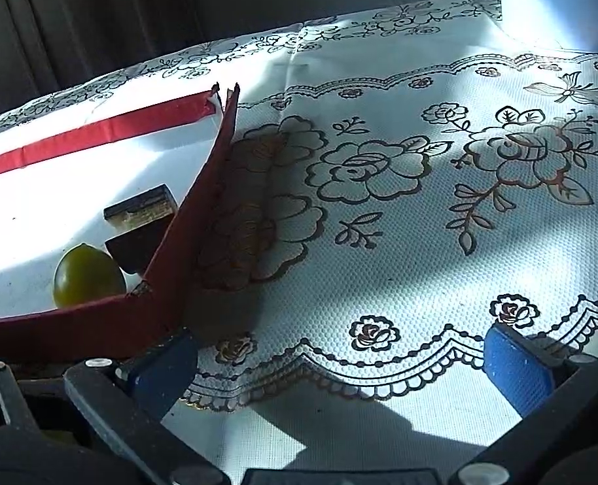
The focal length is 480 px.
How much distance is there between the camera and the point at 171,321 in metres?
0.191

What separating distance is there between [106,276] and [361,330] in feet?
0.357

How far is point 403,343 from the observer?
168 mm

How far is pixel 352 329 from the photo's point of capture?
0.179 m

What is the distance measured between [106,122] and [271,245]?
185 mm

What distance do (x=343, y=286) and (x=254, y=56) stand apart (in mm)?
358

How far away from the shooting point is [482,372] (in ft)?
0.493

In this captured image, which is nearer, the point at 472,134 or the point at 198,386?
the point at 198,386

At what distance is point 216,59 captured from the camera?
50.8cm

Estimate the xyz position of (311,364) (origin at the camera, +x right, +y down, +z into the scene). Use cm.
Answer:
(0.4, 4.3, 16.9)

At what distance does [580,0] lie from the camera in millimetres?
314

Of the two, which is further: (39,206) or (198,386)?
(39,206)

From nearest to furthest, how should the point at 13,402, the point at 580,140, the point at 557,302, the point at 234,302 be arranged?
1. the point at 13,402
2. the point at 557,302
3. the point at 234,302
4. the point at 580,140

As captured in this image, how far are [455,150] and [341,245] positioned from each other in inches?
3.54

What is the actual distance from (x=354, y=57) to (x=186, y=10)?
99.7 centimetres

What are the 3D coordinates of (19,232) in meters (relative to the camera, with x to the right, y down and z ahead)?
(-0.195, -0.005, 0.302)

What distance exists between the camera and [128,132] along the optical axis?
1.080 feet

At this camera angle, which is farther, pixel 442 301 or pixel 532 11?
pixel 532 11

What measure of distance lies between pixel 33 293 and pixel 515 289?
0.241m

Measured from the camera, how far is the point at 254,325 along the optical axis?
19.0 cm

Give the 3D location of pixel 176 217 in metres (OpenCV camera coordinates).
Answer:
(-0.052, -0.010, 0.203)

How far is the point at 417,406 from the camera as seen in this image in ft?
0.483

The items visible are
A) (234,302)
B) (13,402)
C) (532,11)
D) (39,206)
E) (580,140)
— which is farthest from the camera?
(532,11)
